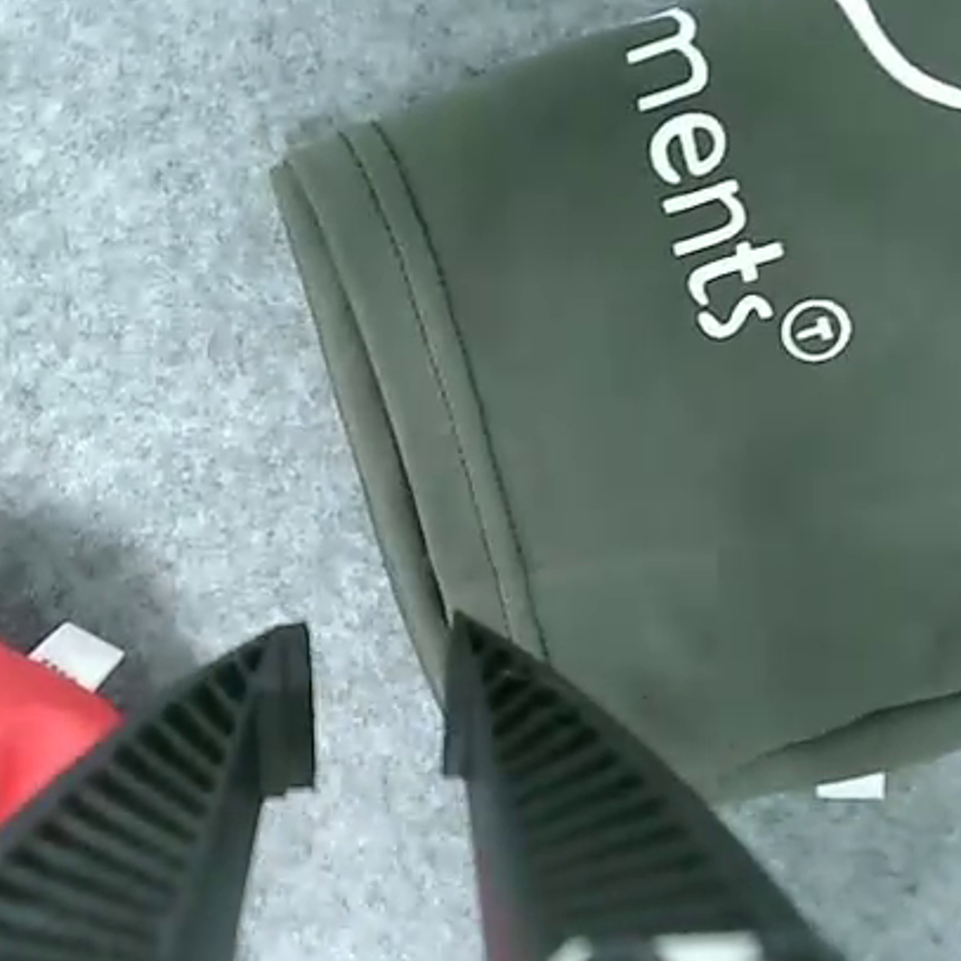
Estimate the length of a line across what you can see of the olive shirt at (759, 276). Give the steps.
True span: about 16.4 cm
Edges: (692, 3), (881, 771)
Span in the image = sqrt((881 - 692)^2 + (771 - 3)^2) = 791 px
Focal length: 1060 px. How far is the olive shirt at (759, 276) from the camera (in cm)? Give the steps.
Depth = focal length * true span / span in the image = 1060 * 16.4 / 791 = 22.0 cm
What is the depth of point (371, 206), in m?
0.202
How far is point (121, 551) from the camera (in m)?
0.232
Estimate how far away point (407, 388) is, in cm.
21.7
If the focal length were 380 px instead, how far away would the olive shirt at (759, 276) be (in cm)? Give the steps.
Depth = focal length * true span / span in the image = 380 * 16.4 / 791 = 7.9 cm
